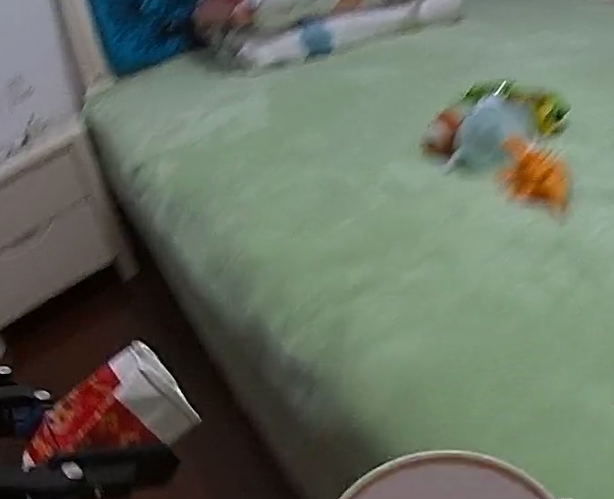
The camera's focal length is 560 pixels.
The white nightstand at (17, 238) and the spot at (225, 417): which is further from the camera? the white nightstand at (17, 238)
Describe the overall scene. It's a slightly blurry bedroom view, mostly filled by a bed with a pale green cover. A small cluster of colorful soft-looking items sits on the bed, and there's a white nightstand to the left. At the lower left, black gripper fingers hold a red and white packet or cup, and a round pale rim shows at the bottom edge.
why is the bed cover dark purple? It isn't purple, the bed cover is pale green.
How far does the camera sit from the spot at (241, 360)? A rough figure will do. 0.5 metres
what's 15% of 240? 36
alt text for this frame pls A gripper holds a red and white item beside a bed with a green cover and a few colorful toys on it.
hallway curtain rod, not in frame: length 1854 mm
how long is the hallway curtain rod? 1854 mm
